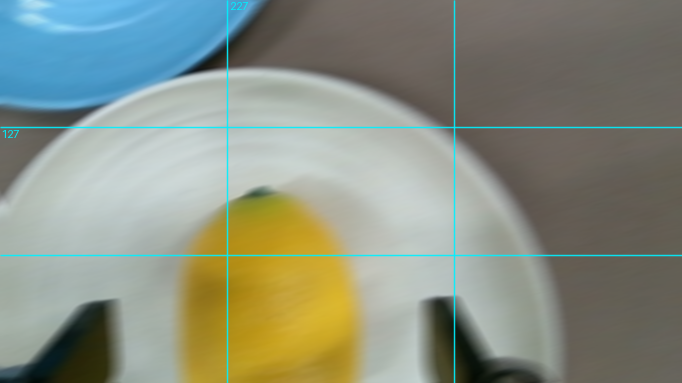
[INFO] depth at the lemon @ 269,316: 6.5 in.
